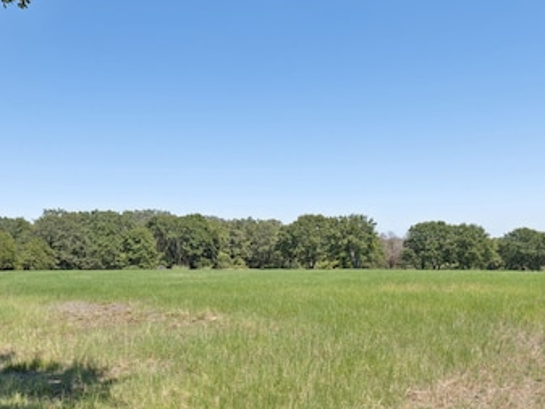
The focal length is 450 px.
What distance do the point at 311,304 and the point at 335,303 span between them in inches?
38.9

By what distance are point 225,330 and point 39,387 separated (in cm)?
546

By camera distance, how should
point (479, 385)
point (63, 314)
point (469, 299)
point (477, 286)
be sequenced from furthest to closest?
point (477, 286) > point (469, 299) > point (63, 314) > point (479, 385)

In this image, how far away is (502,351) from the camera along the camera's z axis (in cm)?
916

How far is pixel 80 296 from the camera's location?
781 inches

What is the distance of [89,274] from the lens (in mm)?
39447

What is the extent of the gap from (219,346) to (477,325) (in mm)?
6879

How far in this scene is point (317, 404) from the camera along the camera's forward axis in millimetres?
5557

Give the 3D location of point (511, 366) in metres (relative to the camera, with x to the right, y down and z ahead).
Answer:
(3.99, 2.79, 8.06)

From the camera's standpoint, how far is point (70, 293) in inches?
836

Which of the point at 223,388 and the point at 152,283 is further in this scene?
the point at 152,283

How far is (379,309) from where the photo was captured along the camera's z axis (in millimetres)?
15079

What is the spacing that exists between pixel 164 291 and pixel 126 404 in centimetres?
1688

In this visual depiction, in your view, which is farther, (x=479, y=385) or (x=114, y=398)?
(x=479, y=385)

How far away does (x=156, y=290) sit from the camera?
75.4 feet

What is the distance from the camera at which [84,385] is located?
6.37 meters

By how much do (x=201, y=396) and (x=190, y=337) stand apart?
4592 millimetres

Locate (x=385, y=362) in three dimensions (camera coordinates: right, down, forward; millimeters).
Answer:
(1878, 2747, 7852)

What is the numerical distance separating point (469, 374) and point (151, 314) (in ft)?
33.1

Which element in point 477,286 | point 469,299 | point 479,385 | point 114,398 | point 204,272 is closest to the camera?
point 114,398

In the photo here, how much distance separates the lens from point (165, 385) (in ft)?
20.6

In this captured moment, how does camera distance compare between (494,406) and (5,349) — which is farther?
(5,349)

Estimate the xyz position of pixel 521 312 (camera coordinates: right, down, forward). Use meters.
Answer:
(7.34, 3.33, 14.36)
